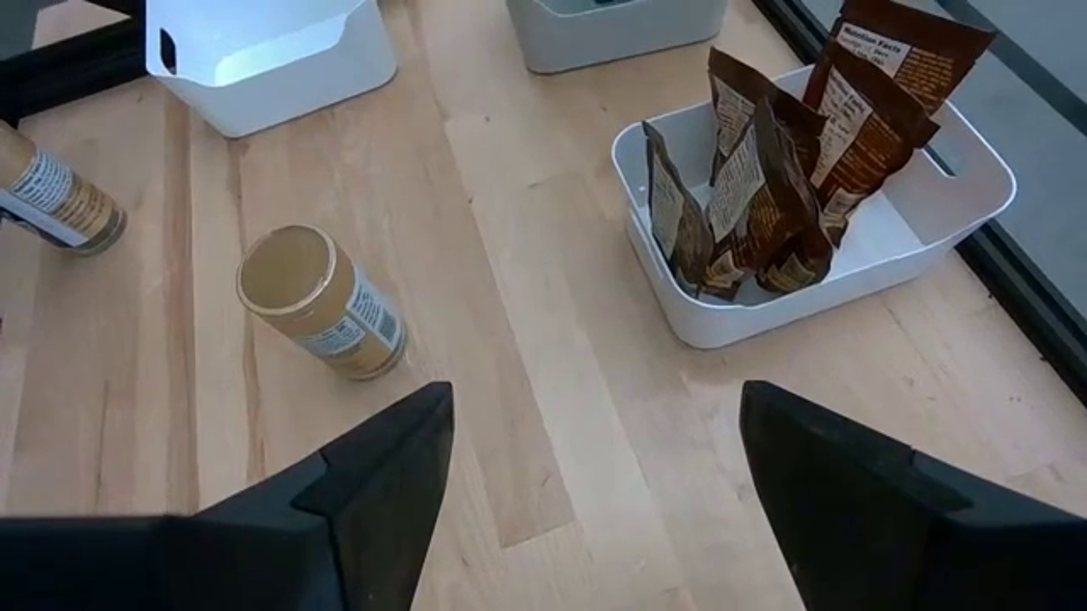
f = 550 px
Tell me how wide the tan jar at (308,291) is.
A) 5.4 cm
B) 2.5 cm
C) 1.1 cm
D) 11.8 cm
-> A) 5.4 cm
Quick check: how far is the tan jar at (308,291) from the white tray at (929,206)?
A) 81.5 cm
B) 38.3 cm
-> B) 38.3 cm
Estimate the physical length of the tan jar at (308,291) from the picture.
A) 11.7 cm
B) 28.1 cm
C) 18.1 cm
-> A) 11.7 cm
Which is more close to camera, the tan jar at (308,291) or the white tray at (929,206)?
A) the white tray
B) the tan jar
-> B) the tan jar
